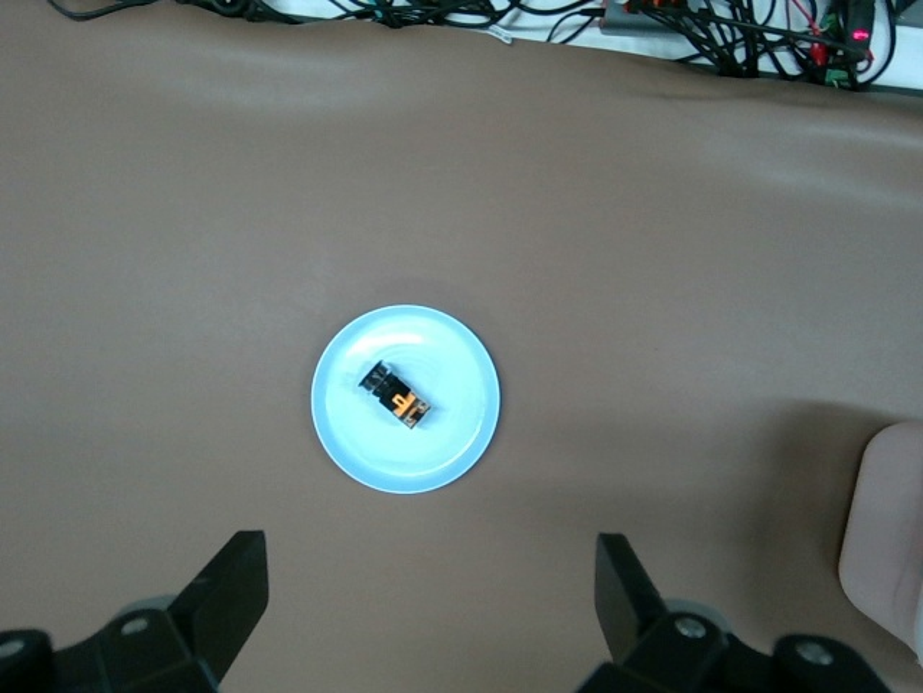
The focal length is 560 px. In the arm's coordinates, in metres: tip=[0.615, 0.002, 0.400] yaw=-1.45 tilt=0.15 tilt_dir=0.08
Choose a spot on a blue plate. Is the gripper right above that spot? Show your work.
Blue plate: at (421, 342)
Going straight down, the gripper lands at: (455, 440)
Offset right in the image ≈ -0.032 m
Offset up in the image ≈ 0.100 m
Image right, in the arm's axes = (cos(yaw), sin(yaw)) = (cos(-1.45), sin(-1.45)) = (0.121, -0.993)
Image up, in the arm's axes = (-sin(yaw), cos(yaw)) = (0.993, 0.121)
Move = offset right × image right + offset up × image up = -0.032 × (0.121, -0.993) + 0.100 × (0.993, 0.121) = (0.095, 0.044) m
New position = tip + move = (0.615, 0.002) + (0.095, 0.044) = (0.710, 0.046) m
Length of the move = √(0.095² + 0.044²) = 0.105 m
Lined up (within 0.02 m)? 0.105 ≥ 0.02, so no
